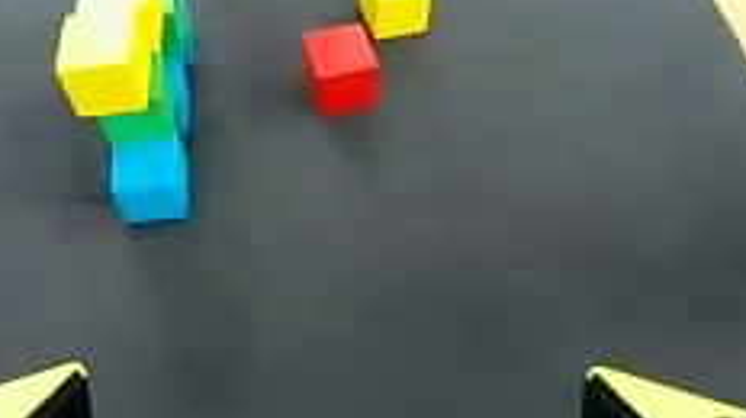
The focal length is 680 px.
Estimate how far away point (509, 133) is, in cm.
33.7
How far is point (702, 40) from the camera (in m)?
0.375
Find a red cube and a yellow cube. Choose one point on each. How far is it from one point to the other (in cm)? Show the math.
Red cube: at (342, 65), depth ~ 32.4 cm
Yellow cube: at (104, 65), depth ~ 25.0 cm
Gap in the image plane ~ 9.3 cm
Depth gap = 32.4 - 25.0 = 7.4 cm
Total distance = sqrt(gap in the image plane**2 + depth gap**2) = sqrt(9.3**2 + 7.4**2) = 11.9 cm
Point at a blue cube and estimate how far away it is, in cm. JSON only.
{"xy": [149, 172], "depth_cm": 28.7}
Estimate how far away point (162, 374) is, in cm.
27.0
